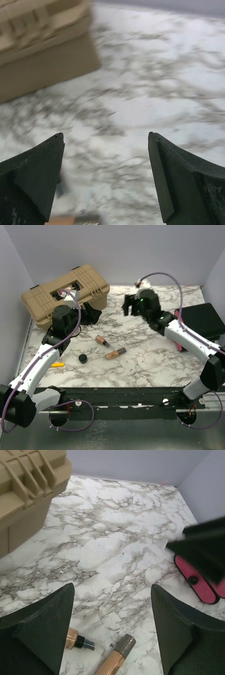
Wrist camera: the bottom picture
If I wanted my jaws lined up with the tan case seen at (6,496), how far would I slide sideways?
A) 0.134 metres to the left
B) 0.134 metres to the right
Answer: A
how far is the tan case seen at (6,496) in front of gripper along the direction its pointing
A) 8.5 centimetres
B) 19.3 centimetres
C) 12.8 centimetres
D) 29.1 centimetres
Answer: C
